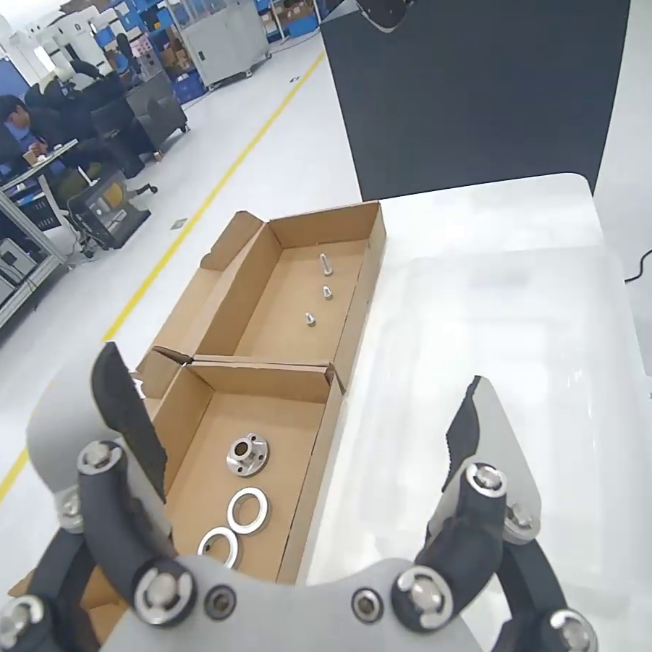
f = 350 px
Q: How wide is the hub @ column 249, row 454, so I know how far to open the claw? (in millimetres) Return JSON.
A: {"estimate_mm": 49}
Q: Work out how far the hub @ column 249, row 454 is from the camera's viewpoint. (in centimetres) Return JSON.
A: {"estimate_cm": 41.4}
